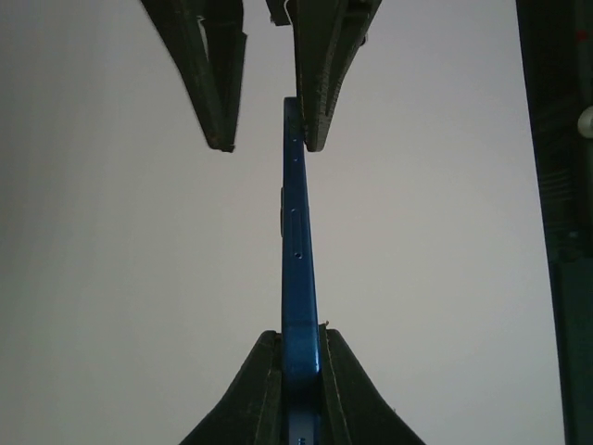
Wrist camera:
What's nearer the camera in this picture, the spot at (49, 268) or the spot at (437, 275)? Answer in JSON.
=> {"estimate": "spot at (49, 268)"}
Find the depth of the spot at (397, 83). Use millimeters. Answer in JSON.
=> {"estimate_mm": 590}
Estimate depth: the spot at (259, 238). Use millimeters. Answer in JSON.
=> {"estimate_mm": 547}
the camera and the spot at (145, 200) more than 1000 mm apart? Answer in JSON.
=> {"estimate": false}
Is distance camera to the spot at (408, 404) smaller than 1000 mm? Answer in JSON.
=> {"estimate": true}
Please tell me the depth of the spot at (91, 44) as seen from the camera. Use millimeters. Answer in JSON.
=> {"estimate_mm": 521}
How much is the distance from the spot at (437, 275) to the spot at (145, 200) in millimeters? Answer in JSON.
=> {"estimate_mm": 460}
